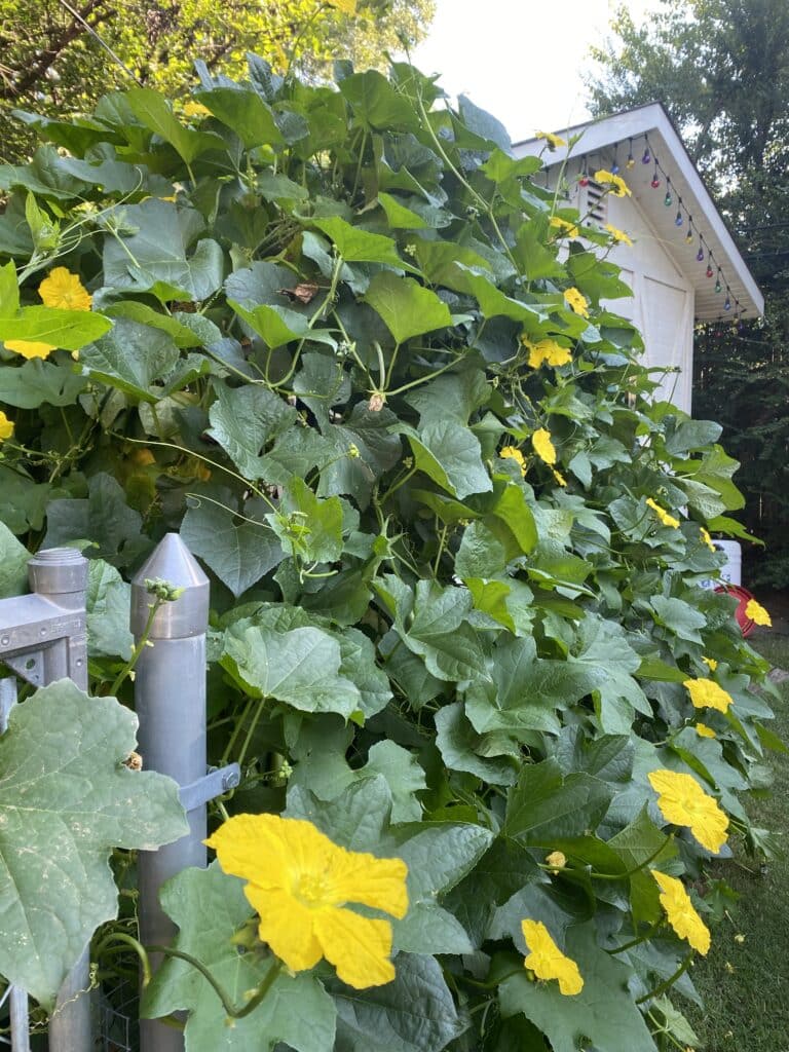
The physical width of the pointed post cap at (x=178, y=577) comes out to 6.9 centimetres.
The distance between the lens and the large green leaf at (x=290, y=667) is 92.8 centimetres.
